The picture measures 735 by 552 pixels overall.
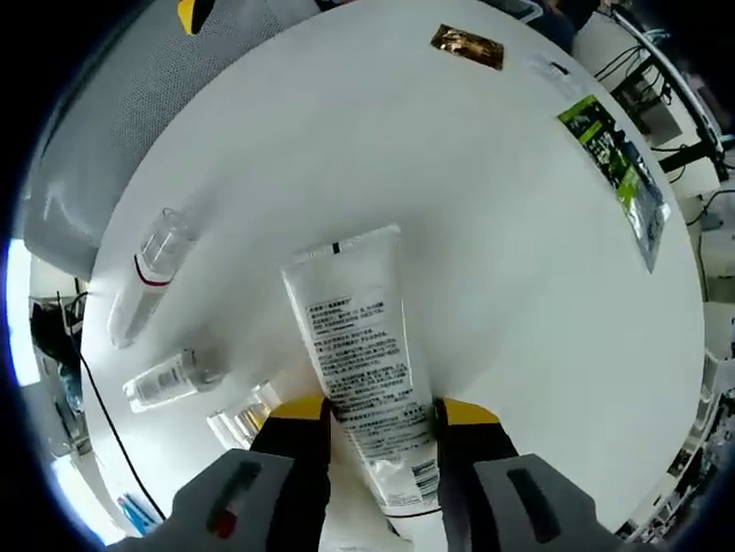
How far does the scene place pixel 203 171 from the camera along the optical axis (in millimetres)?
120

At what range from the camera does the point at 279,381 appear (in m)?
0.121

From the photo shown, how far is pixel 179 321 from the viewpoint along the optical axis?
0.121 meters

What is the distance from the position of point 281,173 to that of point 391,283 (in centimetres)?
9.2

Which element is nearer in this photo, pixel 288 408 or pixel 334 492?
pixel 288 408

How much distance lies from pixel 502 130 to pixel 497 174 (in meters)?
0.037

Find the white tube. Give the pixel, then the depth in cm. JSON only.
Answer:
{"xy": [358, 357], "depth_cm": 9.8}

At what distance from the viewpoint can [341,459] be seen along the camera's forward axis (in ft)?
0.396

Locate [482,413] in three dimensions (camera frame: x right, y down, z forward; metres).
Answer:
(0.042, 0.053, 0.087)

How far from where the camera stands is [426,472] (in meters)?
0.101

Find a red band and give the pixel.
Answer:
(156,284)

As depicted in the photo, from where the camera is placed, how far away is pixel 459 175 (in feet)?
0.391

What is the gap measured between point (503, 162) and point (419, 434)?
0.156 meters

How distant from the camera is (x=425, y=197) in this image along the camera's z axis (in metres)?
0.120

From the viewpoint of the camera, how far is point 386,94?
4.70 inches

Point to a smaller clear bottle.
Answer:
[172, 377]

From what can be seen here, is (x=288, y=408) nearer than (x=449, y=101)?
Yes

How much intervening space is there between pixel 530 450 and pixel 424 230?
0.166m

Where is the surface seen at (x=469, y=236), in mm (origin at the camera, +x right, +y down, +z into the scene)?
(45, -27, 119)
